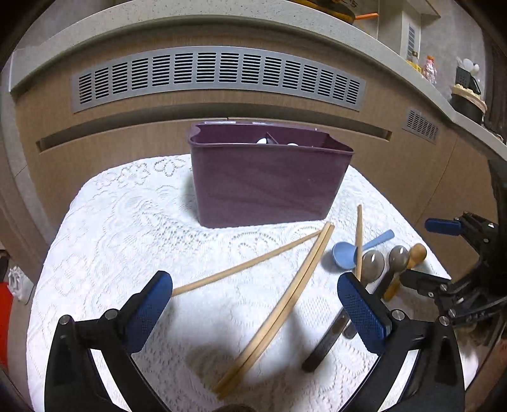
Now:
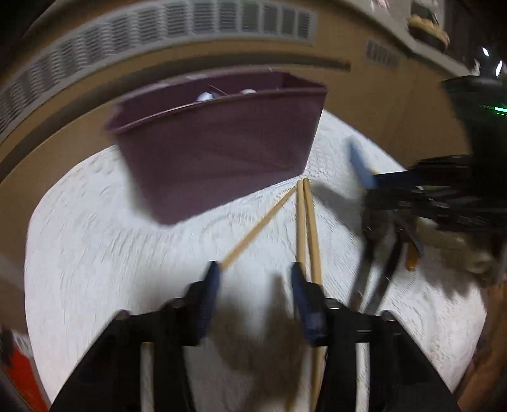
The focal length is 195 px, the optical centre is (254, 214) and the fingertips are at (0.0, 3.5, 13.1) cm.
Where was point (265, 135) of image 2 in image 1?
[299, 180]
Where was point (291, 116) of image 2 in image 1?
[322, 170]
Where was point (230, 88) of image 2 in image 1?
[282, 139]
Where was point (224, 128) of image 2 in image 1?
[270, 167]
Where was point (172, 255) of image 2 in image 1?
[205, 247]
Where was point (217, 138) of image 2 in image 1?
[264, 173]
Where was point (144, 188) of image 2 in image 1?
[199, 194]
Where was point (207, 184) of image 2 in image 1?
[247, 205]
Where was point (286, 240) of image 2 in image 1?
[295, 263]
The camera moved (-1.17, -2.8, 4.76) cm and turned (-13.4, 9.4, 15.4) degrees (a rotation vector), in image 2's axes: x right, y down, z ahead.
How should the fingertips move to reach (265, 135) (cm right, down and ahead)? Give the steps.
In image 1: (299, 180)
Lens distortion: small
With the camera's turn undone = (299, 180) rotated by (13.4, -9.4, -15.4) degrees = (251, 124)
Disparity in x = 251 - 265 = -14 px
Pixels from centre = 251 - 254 = -3 px
Depth = (focal length * move right - pixels from centre * move ahead) / disparity = (195 * (-1.17) - (-3) * 4.76) / (-14) = (-228.15 - (-14.28)) / (-14) = -213.87 / (-14) = 15.3 cm
Right of the camera: about 0.9 cm
Down from the camera: about -6.6 cm
From the fingertips = (right, down, depth) - fingertips = (0.9, -6.6, 15.3) - (0.0, 3.5, 13.1) = (0.9, -10.1, 2.2) cm
Would closing now pinch that exact spot? no
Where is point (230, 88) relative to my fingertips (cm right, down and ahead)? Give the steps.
In image 1: (282, 139)
Lens distortion: too large to triangulate
Estimated depth: about 17.1 cm
Right of the camera: about -2.4 cm
Down from the camera: about -13.0 cm
From the fingertips = (right, down, depth) - fingertips = (-2.4, -13.0, 17.1) - (0.0, 3.5, 13.1) = (-2.4, -16.5, 4.0) cm
Would closing now pinch that exact spot? no
